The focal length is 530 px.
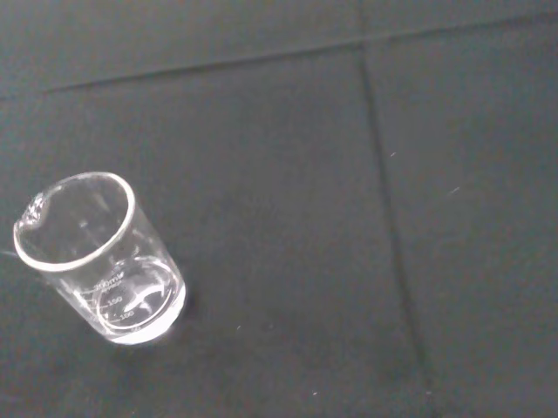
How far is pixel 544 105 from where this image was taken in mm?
422

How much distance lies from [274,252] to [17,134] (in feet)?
1.000

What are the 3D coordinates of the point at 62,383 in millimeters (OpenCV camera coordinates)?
(-137, 109, 337)

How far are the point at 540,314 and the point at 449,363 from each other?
0.062 m

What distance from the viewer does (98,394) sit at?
0.327 metres

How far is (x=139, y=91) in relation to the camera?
53.0cm

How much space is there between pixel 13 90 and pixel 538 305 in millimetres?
536

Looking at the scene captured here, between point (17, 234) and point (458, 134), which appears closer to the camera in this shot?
point (17, 234)

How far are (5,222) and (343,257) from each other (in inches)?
11.07

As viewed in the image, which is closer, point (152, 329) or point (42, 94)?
point (152, 329)

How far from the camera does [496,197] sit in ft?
1.222

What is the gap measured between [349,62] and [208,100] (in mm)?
137

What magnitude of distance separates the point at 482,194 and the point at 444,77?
0.137 m

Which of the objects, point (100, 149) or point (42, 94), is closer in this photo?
point (100, 149)

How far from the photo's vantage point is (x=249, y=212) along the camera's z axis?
0.402 m

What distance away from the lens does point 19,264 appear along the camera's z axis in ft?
1.341

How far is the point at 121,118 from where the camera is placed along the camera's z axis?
50.6cm

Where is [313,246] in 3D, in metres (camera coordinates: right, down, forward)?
(0.022, 0.026, 0.372)

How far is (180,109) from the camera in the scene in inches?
19.71

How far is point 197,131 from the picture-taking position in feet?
1.558

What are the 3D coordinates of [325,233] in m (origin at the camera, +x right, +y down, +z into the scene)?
(0.031, 0.017, 0.377)

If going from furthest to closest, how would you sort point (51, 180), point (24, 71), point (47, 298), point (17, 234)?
point (24, 71) → point (51, 180) → point (47, 298) → point (17, 234)

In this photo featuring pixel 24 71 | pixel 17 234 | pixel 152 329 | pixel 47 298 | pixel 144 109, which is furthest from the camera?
pixel 24 71
